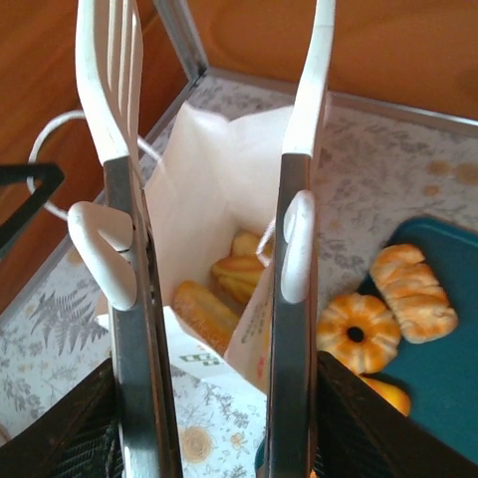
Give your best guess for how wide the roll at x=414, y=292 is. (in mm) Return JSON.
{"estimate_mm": 59}

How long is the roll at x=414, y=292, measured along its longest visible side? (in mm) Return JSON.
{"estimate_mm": 111}

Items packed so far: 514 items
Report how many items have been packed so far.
514 items

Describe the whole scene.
A gripper with two white-tipped fingers reaches over a table with a grey and white patterned surface. Between the fingers is a white bag with bread-like items inside, and more of them sit on a dark teal surface to the right. Orange-brown panels stand behind the table.

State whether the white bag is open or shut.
The white bag is open.

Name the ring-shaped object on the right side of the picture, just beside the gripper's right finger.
It is a golden-brown, ring-shaped piece of bread or pastry, possibly a toy one.

